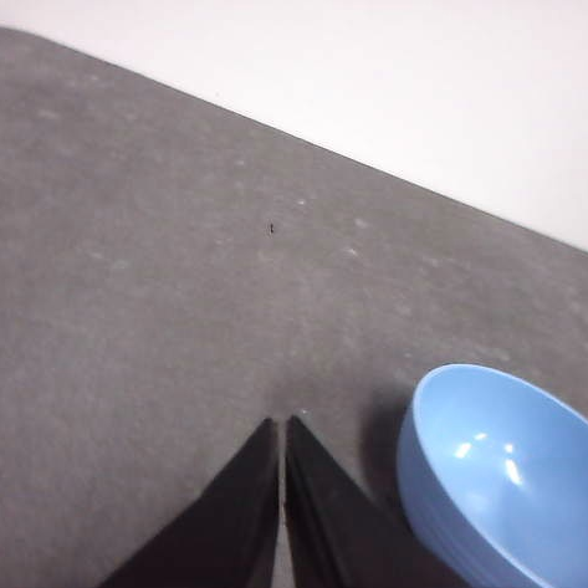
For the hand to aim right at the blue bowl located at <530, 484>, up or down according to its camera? down
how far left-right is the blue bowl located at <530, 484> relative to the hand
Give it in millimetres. 133 millimeters to the right
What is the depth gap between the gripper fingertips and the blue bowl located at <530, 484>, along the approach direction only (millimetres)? 149 millimeters
